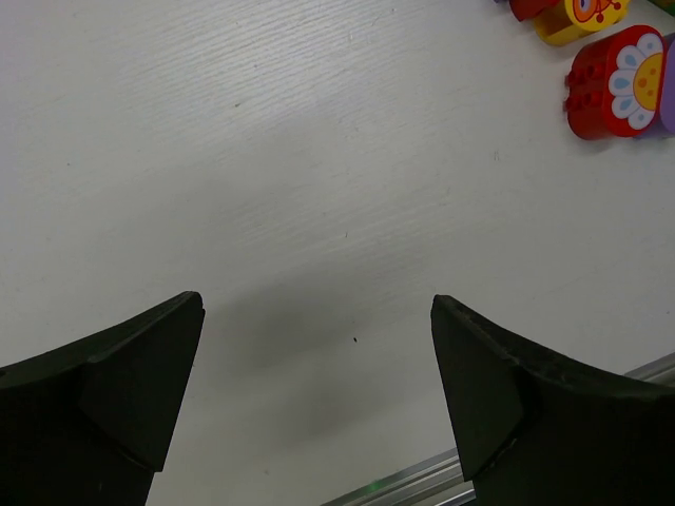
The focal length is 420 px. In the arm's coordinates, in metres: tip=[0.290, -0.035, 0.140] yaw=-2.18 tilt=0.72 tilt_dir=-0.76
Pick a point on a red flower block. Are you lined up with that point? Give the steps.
Red flower block: at (617, 83)
Where the gripper would land if lowered vertically: (298, 247)
Offset right in the picture ≈ 0.190 m
Offset up in the picture ≈ 0.101 m
Picture right, in the arm's axes = (cos(yaw), sin(yaw)) = (cos(-2.18), sin(-2.18)) = (-0.572, -0.820)
Picture up, in the arm's axes = (-sin(yaw), cos(yaw)) = (0.820, -0.572)
Move = offset right × picture right + offset up × picture up = 0.190 × (-0.572, -0.820) + 0.101 × (0.820, -0.572) = (-0.026, -0.214) m
Target = tip + move = (0.290, -0.035) + (-0.026, -0.214) = (0.264, -0.249) m
Distance to move = √((-0.026)² + (-0.214)²) = 0.216 m
Lined up (within 0.02 m)? 0.216 ≥ 0.02, so no
